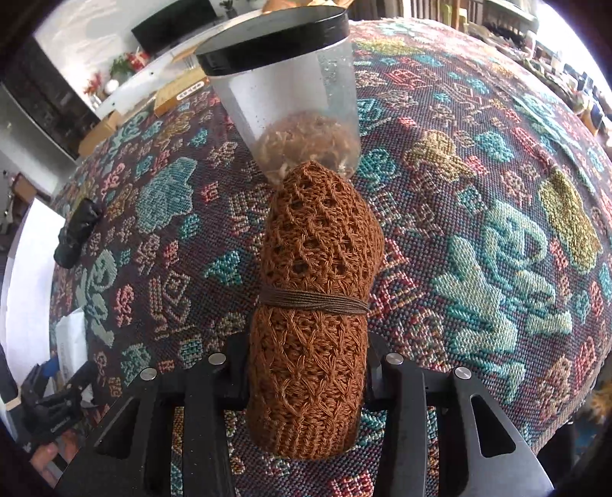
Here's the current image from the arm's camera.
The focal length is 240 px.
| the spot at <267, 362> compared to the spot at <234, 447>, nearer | spot at <267, 362> |
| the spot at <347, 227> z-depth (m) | 0.086 |
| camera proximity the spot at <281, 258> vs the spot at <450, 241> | spot at <281, 258> |
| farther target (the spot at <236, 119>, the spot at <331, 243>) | spot at <236, 119> |
